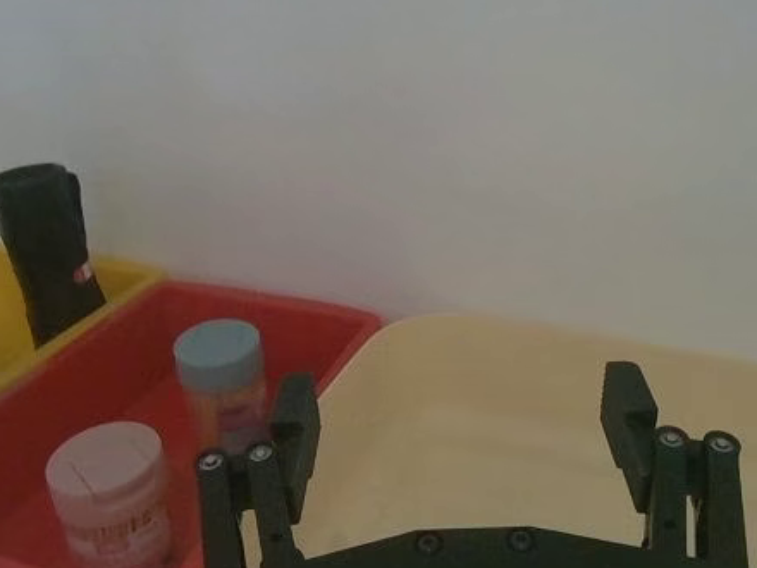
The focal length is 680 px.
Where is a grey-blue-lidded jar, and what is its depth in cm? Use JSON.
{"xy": [217, 355], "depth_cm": 38.1}
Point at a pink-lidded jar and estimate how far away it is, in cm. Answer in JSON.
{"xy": [107, 475], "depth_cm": 29.6}
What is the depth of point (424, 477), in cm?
40.7
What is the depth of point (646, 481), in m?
0.147
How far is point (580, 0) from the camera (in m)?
0.348
